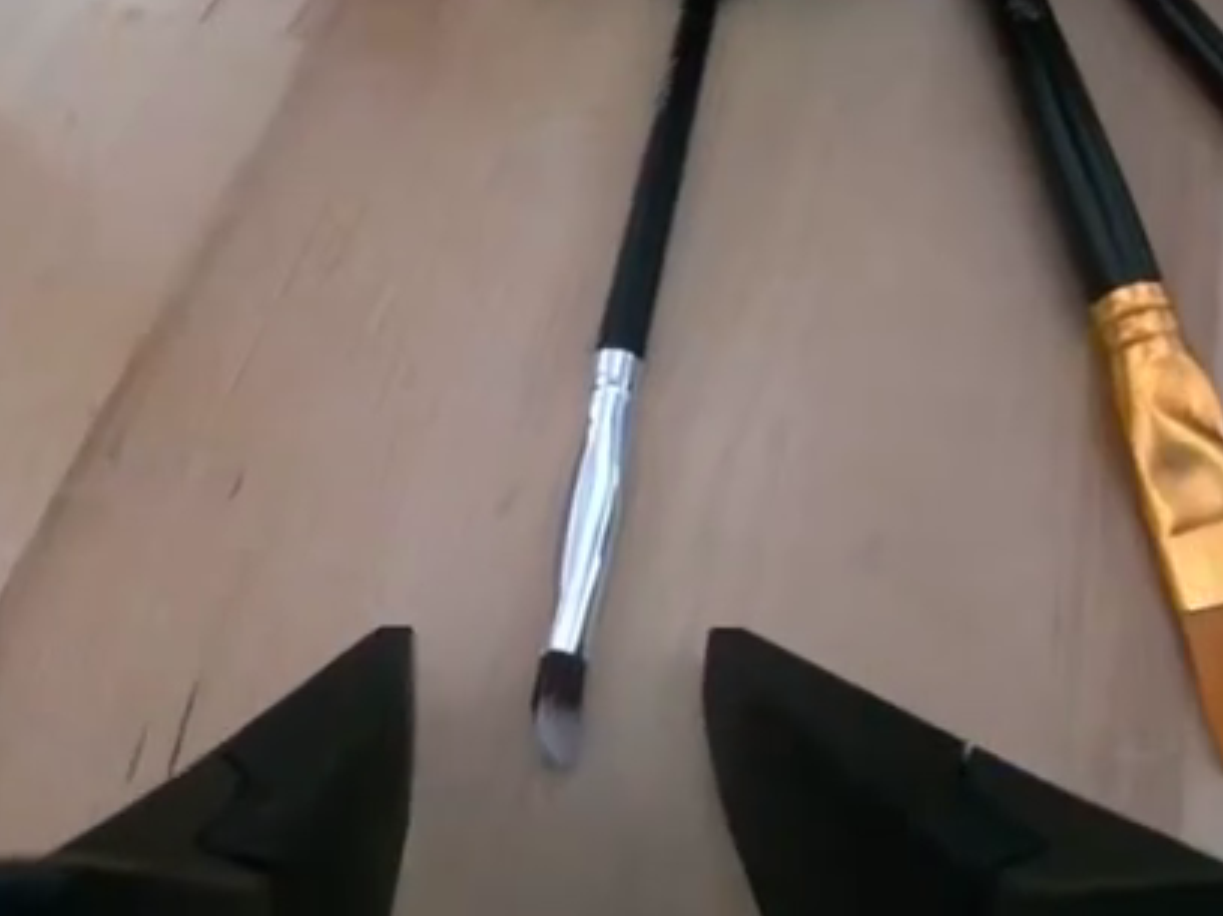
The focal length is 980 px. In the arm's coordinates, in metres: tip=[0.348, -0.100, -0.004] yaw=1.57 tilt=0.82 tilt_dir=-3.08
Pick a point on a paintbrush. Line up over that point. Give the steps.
Paintbrush: at (578, 620)
Spot straight below the gripper: (566, 689)
Error right in the picture ≈ 0.002 m
Error up in the picture ≈ 0.009 m
Picture right, in the arm's axes = (cos(yaw), sin(yaw)) = (cos(1.57), sin(1.57)) = (0.001, 1.000)
Picture up, in the arm's axes = (-sin(yaw), cos(yaw)) = (-1.000, 0.001)
Move = error right × picture right + error up × picture up = 0.002 × (0.001, 1.000) + 0.009 × (-1.000, 0.001) = (-0.009, 0.002) m
New position = tip + move = (0.348, -0.100) + (-0.009, 0.002) = (0.339, -0.098) m
Distance to move = √((-0.009)² + 0.002²) = 0.009 m
Lined up before moving (within 0.02 m)? 0.009 < 0.02, so yes
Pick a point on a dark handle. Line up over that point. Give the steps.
Dark handle: at (1113, 250)
Spot straight below the gripper: (566, 689)
Error right in the picture ≈ 0.074 m
Error up in the picture ≈ 0.055 m
Picture right, in the arm's axes = (cos(yaw), sin(yaw)) = (cos(1.57), sin(1.57)) = (0.001, 1.000)
Picture up, in the arm's axes = (-sin(yaw), cos(yaw)) = (-1.000, 0.001)
Move = error right × picture right + error up × picture up = 0.074 × (0.001, 1.000) + 0.055 × (-1.000, 0.001) = (-0.055, 0.074) m
New position = tip + move = (0.348, -0.100) + (-0.055, 0.074) = (0.293, -0.026) m
Distance to move = √((-0.055)² + 0.074²) = 0.092 m
Lined up before moving (within 0.02 m)? 0.092 ≥ 0.02, so no
